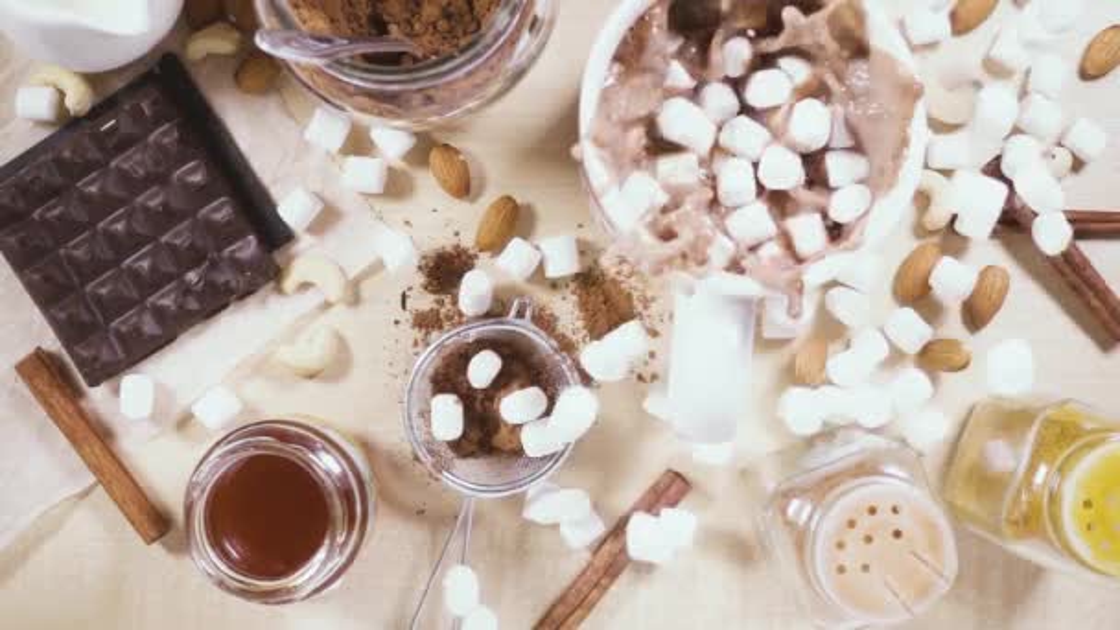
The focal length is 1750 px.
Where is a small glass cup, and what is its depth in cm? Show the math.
Position in the image: (330, 479)
Endpoints: (198, 566), (363, 455)
Span in the image = sqrt((363 - 198)^2 + (566 - 455)^2) = 199 px
Physical span ≈ 7.4 cm
Depth = focal length * physical span / span in the image = 1750 * 7.4 / 199 = 65.1 cm
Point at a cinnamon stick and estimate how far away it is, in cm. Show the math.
Position in the image: (89, 443)
Endpoints: (28, 356), (159, 538)
Span in the image = sqrt((159 - 28)^2 + (538 - 356)^2) = 224 px
Physical span ≈ 8.6 cm
Depth = focal length * physical span / span in the image = 1750 * 8.6 / 224 = 67.2 cm
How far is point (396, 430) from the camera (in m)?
0.68
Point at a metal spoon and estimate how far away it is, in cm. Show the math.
Position in the image: (325, 46)
Endpoints: (256, 45), (415, 48)
Span in the image = sqrt((415 - 256)^2 + (48 - 45)^2) = 159 px
Physical span ≈ 5.2 cm
Depth = focal length * physical span / span in the image = 1750 * 5.2 / 159 = 57.2 cm
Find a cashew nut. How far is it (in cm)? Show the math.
Position in the image: (315, 277)
Endpoints: (284, 269), (349, 284)
Span in the image = sqrt((349 - 284)^2 + (284 - 269)^2) = 67 px
Physical span ≈ 2.5 cm
Depth = focal length * physical span / span in the image = 1750 * 2.5 / 67 = 65.3 cm
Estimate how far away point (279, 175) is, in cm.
66.6
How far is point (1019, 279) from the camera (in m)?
0.67
